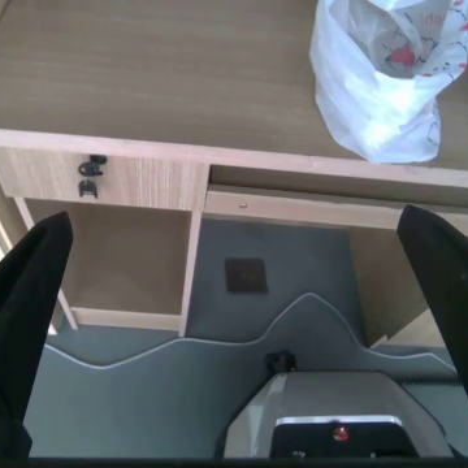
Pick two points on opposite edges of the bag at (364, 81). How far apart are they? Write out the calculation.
Actual span: about 15.3 cm
Endpoints: (316, 81), (453, 81)
Span in pixels = 453 - 316 = 137 px
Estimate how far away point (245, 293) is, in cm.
120.4
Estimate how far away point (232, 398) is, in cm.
104.8
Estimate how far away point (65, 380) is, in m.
1.052
